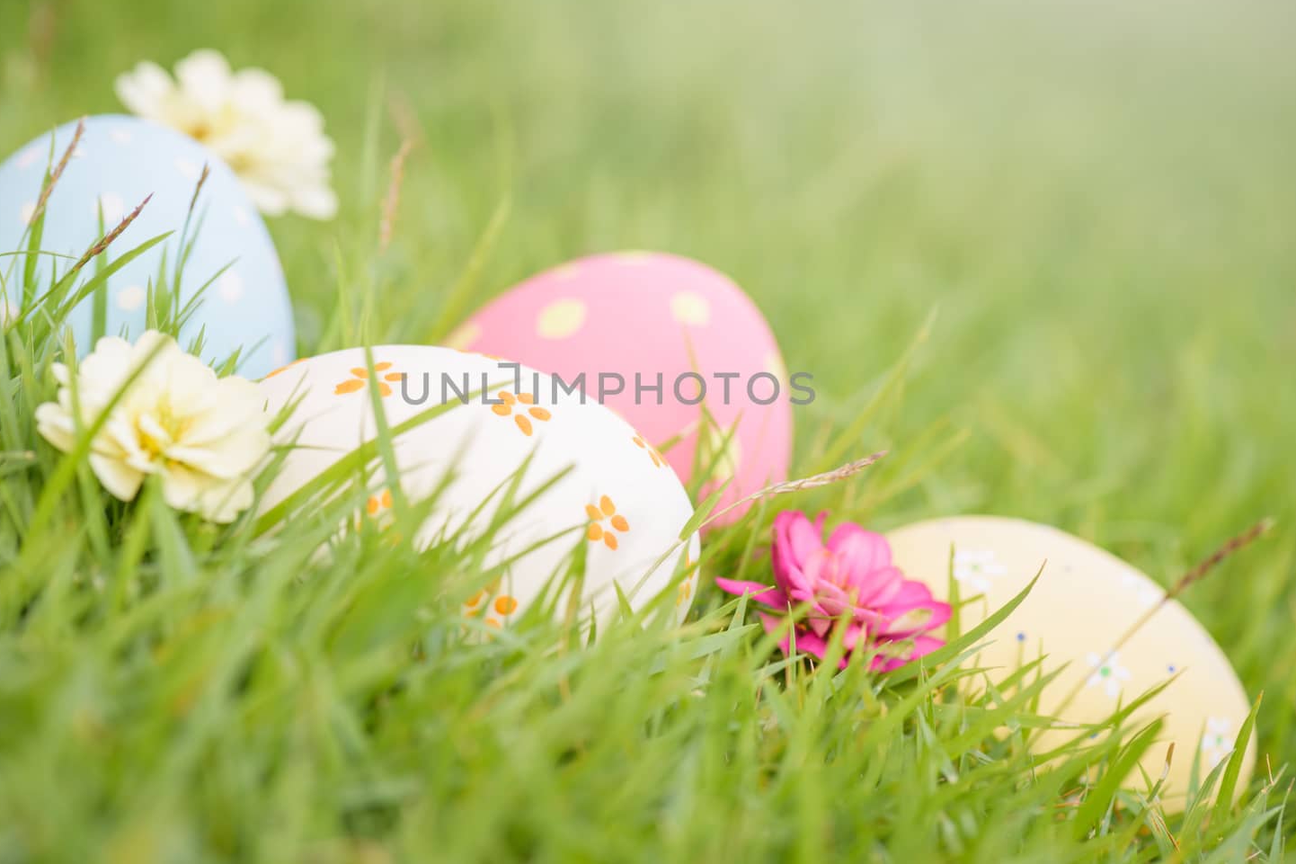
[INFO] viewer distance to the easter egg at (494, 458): 15.1 cm
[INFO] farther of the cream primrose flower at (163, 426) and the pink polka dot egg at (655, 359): the pink polka dot egg
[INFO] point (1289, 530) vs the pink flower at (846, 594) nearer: the pink flower at (846, 594)
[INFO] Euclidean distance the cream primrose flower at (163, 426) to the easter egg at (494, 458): 3.7 cm
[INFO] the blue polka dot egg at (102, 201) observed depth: 17.5 cm
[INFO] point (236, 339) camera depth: 17.9 cm
